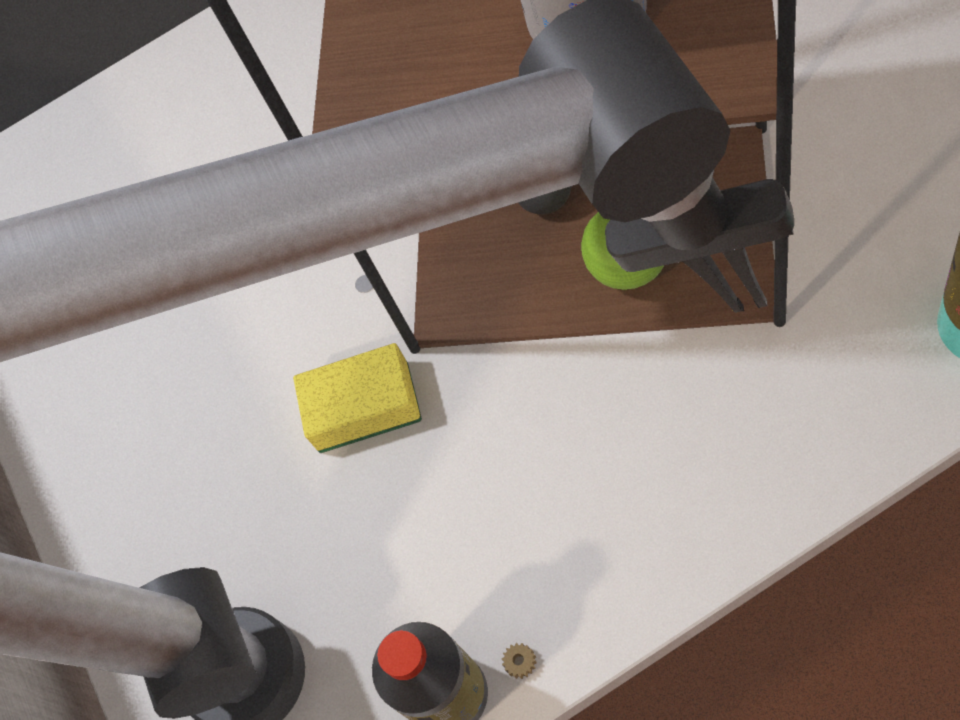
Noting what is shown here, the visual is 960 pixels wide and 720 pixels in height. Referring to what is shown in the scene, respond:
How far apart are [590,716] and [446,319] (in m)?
0.849

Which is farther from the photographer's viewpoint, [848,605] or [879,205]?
[848,605]

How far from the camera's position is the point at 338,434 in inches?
40.34

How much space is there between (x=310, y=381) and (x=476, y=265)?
0.592ft

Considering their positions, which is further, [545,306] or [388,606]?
[545,306]

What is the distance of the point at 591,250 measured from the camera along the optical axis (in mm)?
1009

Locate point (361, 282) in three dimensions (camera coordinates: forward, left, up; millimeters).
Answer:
(1113, 107, 70)

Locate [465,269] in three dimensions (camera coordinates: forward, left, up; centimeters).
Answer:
(109.0, 1.3, 8.0)

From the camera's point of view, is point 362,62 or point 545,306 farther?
point 545,306

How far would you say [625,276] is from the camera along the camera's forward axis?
1.005 m

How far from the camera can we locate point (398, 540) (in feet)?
3.281

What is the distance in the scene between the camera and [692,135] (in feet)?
1.847

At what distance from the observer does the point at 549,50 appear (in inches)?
22.75

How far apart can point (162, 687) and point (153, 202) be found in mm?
439

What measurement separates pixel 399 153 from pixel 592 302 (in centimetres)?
53.6

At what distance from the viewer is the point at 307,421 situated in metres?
1.020

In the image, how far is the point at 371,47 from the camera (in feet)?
2.812
